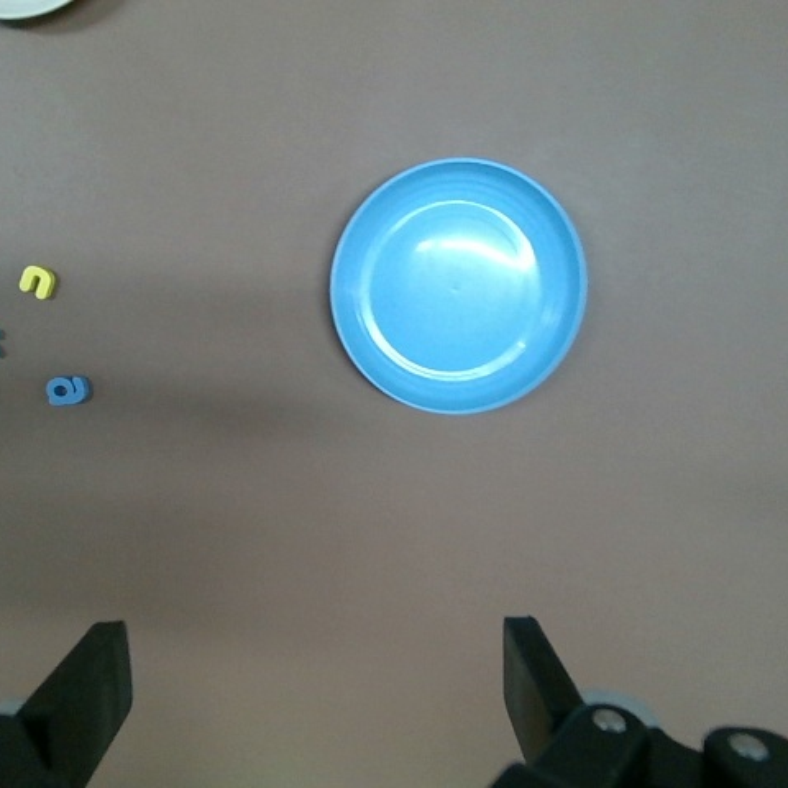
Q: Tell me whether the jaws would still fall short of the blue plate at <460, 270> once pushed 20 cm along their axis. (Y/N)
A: Y
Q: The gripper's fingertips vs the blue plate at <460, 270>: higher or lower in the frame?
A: lower
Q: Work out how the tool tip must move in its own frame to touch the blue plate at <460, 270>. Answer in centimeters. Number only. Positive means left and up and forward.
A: (-9, 12, 36)
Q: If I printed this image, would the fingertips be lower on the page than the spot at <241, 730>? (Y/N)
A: N
